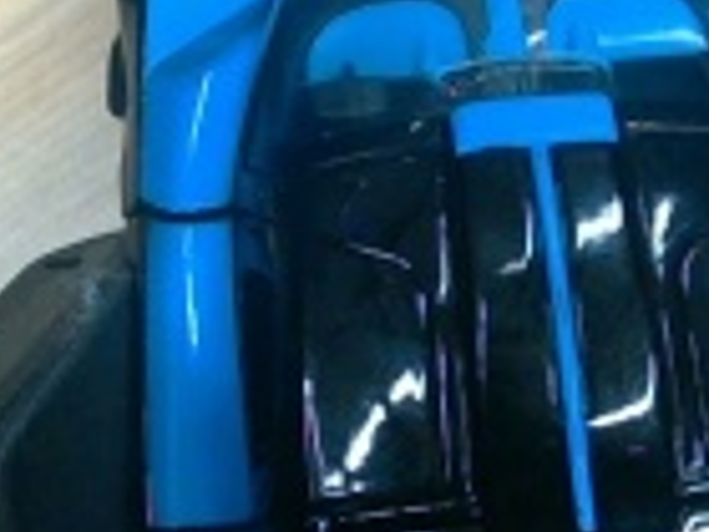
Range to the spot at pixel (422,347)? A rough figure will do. 7 centimeters
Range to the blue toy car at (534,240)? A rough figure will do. 7 centimeters
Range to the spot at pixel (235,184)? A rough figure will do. 8 centimeters
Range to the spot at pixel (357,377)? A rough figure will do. 7 centimeters
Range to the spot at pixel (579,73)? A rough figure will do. 8 centimeters
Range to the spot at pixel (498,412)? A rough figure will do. 7 centimeters
